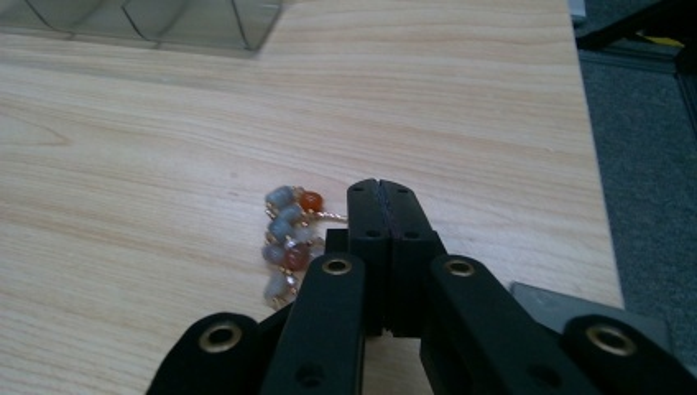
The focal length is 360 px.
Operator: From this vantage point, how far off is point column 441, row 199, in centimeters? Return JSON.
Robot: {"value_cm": 13.6}
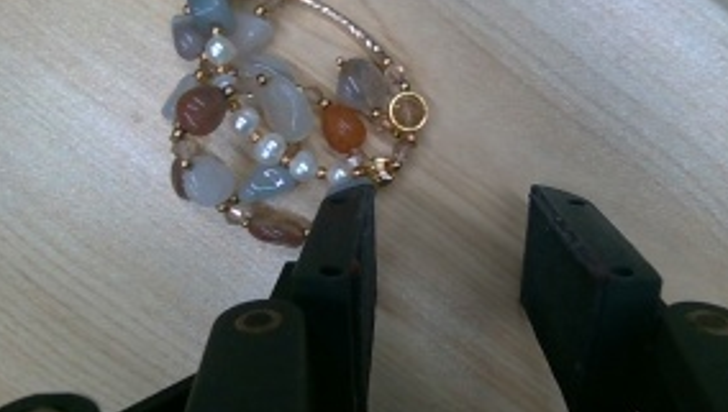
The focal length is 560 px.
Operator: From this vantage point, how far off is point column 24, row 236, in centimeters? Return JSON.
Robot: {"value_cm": 12.0}
